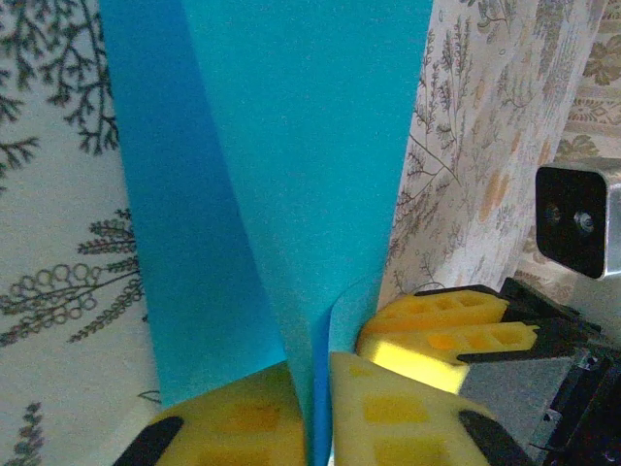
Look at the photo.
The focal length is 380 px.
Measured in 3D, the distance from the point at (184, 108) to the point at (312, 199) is 4.5cm.
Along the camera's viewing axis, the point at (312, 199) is 10.0cm out.
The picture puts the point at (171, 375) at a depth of 7.8cm.
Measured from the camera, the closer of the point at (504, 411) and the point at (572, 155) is the point at (504, 411).
